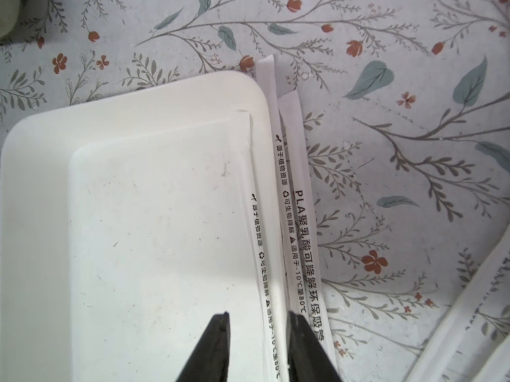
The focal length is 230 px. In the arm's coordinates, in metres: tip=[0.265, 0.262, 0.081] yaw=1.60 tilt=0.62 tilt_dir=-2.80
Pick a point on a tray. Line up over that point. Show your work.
Tray: pixel (34, 227)
Spot straight below the gripper: (278, 289)
Gap right in the picture ≈ -0.182 m
Gap up in the picture ≈ 0.037 m
Picture right, in the arm's axes = (cos(yaw), sin(yaw)) = (cos(1.60), sin(1.60)) = (-0.029, 1.000)
Picture up, in the arm's axes = (-sin(yaw), cos(yaw)) = (-1.000, -0.029)
Move = gap right · picture right + gap up · picture up = -0.182 · (-0.029, 1.000) + 0.037 · (-1.000, -0.029) = (-0.032, -0.183) m
Goal = tip + move = (0.265, 0.262) + (-0.032, -0.183) = (0.233, 0.079) m
Distance to move = √((-0.032)² + (-0.183)²) = 0.186 m
Lined up before moving (within 0.02 m)? 0.186 ≥ 0.02, so no
